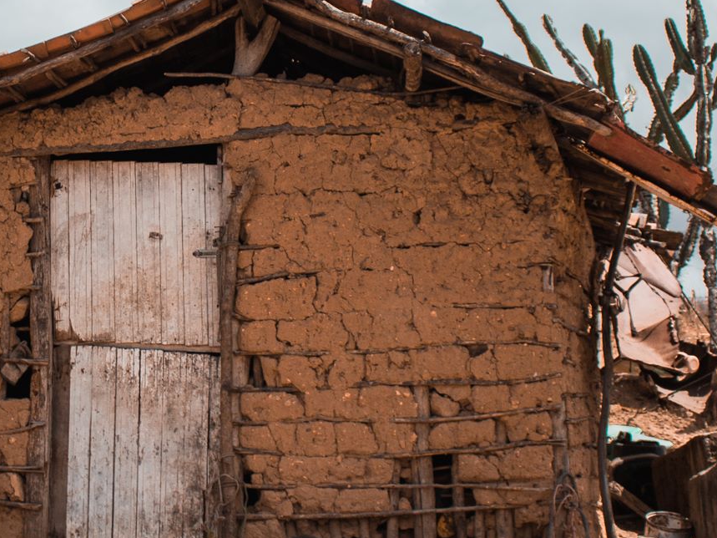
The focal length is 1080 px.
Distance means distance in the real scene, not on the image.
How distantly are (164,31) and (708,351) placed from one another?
25.4 ft

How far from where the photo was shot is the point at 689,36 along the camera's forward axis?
538 inches

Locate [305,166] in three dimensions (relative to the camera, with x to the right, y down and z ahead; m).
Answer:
(-0.32, -0.60, 6.37)

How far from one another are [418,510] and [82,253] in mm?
2505

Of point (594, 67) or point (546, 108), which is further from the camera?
point (594, 67)

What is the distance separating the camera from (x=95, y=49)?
6.08m

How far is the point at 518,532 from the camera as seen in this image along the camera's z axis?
641 cm

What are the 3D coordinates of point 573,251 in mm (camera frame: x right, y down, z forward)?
(1299, -115, 6927)

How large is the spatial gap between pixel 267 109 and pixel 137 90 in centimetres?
83

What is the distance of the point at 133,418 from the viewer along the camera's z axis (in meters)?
6.53

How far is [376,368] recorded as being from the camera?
627cm

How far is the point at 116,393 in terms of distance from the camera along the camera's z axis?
6.54m

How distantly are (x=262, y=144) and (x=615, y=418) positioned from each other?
6963 millimetres

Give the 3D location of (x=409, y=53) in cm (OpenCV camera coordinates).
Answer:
(27, -118, 596)

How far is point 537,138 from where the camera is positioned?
644 cm

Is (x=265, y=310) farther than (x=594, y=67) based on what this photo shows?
No

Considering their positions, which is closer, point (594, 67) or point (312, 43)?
point (312, 43)

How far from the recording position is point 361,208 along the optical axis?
635 centimetres

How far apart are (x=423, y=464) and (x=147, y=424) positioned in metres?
1.66

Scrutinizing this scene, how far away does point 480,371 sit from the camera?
6.32 meters

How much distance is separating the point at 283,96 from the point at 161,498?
252cm
